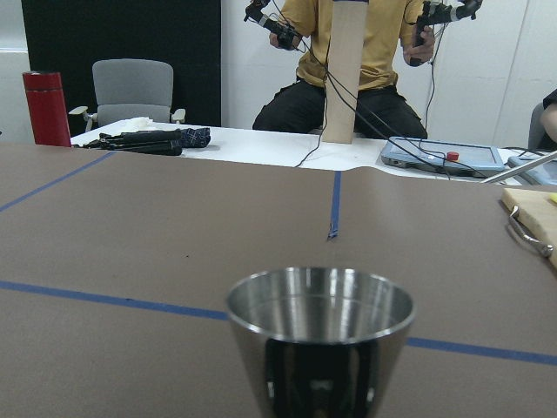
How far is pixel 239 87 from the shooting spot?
248.5cm

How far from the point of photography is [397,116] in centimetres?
142.7

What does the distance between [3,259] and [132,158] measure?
342 millimetres

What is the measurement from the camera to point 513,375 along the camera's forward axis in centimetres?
28.2

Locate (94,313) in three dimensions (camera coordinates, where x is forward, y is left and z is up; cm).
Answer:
(32.5, 14.8, -8.3)

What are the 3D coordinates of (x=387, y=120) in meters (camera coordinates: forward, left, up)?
(1.435, -0.385, 0.321)

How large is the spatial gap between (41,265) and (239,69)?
224.5 cm

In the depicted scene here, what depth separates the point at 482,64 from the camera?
89.12 inches

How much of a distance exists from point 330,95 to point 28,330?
105.5cm

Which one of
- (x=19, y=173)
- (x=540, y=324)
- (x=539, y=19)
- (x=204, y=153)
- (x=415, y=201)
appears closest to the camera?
(x=540, y=324)

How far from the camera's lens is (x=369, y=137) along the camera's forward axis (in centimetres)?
151.4

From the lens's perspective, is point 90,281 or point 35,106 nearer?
point 90,281

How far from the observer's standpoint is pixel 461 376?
27.9 cm

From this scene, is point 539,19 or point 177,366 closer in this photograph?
point 177,366

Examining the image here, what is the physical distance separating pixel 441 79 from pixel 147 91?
1.681 metres

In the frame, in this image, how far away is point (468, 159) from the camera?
1.033 meters

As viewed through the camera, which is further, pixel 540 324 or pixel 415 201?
pixel 415 201

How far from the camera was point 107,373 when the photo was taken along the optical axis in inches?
10.65

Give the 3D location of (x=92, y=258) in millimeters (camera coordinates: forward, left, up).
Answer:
(401, 184, -46)

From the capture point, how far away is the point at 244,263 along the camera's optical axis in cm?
40.3

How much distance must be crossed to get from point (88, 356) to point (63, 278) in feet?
0.370

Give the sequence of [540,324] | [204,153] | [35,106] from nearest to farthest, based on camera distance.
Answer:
[540,324]
[35,106]
[204,153]

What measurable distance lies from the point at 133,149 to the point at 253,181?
19.39 inches
